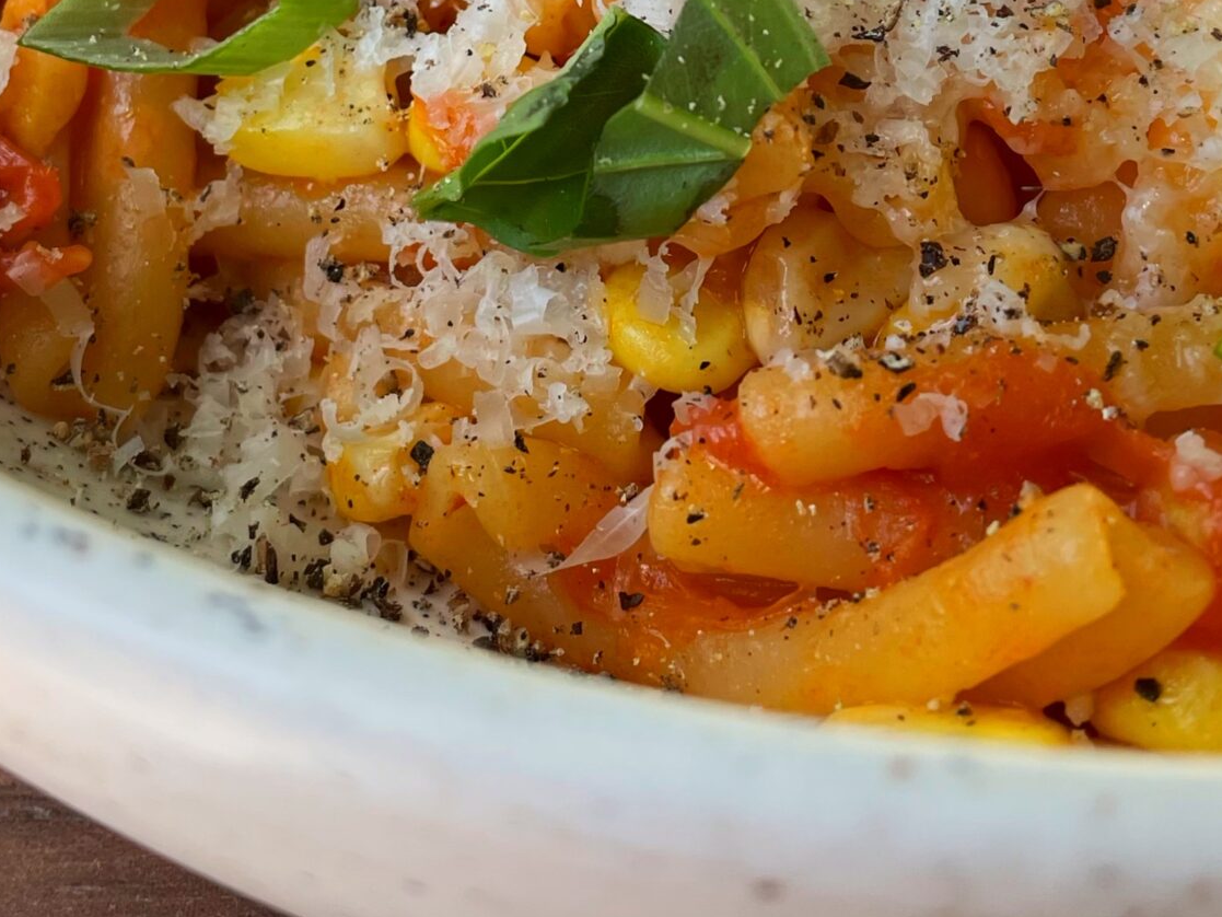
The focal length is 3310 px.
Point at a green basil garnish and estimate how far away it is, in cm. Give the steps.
Pixel: (639, 115)
Opposite edges: (485, 230), (790, 0)
Apparent size = √((790 - 485)² + (230 - 0)²) = 382 px
Actual size ≈ 2.4 cm
Depth = focal length · actual size / apparent size = 3310 · 2.4 / 382 = 20.8 cm
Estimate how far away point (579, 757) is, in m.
0.153
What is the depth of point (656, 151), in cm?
20.2
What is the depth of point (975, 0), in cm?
21.0
